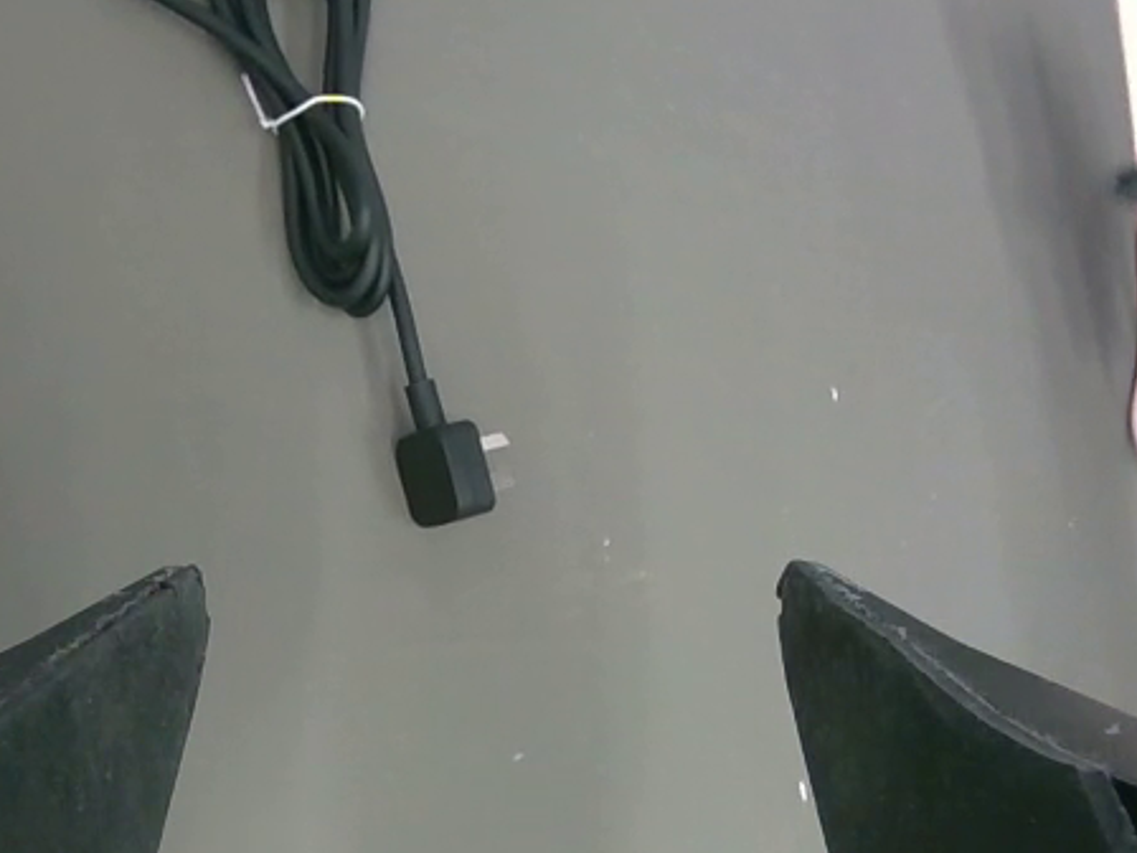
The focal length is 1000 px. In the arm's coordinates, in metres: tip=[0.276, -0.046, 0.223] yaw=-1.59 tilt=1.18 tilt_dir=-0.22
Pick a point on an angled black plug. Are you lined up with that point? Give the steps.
Angled black plug: pixel (447, 473)
Where the gripper would land, going straight down: (217, 664)
Gap right in the image ≈ 0.068 m
Gap up in the image ≈ 0.065 m
Image right, in the arm's axes = (cos(yaw), sin(yaw)) = (cos(-1.59), sin(-1.59)) = (-0.019, -1.000)
Image up, in the arm's axes = (-sin(yaw), cos(yaw)) = (1.000, -0.019)
Move = gap right × image right + gap up × image up = 0.068 × (-0.019, -1.000) + 0.065 × (1.000, -0.019) = (0.064, -0.069) m
Goal = tip + move = (0.276, -0.046) + (0.064, -0.069) = (0.340, -0.115) m
Length of the move = √(0.064² + (-0.069)²) = 0.094 m
Lined up (within 0.02 m)? 0.094 ≥ 0.02, so no
